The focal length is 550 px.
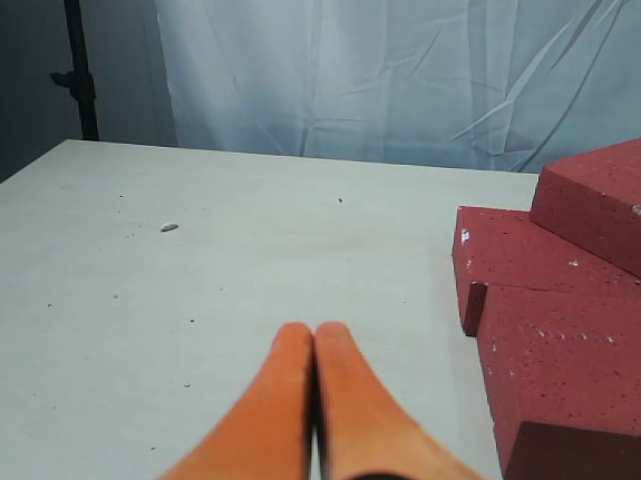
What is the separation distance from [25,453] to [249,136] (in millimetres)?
517

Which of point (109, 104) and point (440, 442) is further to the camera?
point (109, 104)

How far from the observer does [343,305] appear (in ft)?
1.435

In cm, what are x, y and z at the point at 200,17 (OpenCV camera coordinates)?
(-15.0, -27.8, 67.5)

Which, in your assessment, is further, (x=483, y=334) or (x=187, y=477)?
(x=483, y=334)

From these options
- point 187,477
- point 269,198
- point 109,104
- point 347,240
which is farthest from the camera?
point 109,104

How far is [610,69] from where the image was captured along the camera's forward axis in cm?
66.5

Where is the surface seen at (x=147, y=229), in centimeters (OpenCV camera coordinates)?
(-16.8, -1.0, 53.1)

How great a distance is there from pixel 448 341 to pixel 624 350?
11.2 centimetres

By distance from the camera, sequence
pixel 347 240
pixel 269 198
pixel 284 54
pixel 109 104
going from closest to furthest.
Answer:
pixel 347 240
pixel 269 198
pixel 284 54
pixel 109 104

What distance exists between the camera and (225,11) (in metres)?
0.667

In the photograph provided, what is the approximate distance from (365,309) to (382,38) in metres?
0.380

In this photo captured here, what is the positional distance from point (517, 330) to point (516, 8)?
0.446 metres

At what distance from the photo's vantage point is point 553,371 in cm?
31.5

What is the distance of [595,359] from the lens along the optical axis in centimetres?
32.6

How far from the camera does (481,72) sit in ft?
2.225

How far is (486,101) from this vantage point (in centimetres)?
69.8

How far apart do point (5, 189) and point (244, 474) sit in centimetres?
63.1

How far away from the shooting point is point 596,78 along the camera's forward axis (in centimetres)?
67.2

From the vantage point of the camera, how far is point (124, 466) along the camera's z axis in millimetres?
309

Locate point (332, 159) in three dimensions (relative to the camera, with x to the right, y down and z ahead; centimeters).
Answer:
(1.6, -10.2, 69.5)

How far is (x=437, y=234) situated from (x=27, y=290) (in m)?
0.367

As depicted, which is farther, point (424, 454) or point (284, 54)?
point (284, 54)
